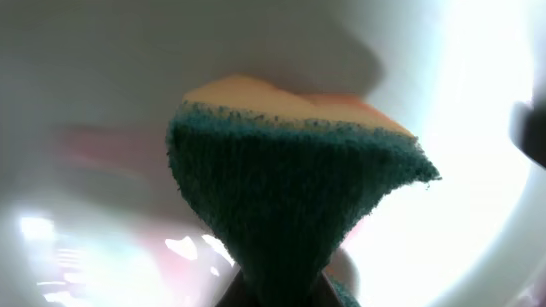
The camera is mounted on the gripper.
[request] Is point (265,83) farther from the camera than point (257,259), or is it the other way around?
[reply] point (265,83)
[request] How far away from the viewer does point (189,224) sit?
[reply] ~10.1 centimetres
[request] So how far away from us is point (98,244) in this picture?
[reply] ~9.7 centimetres
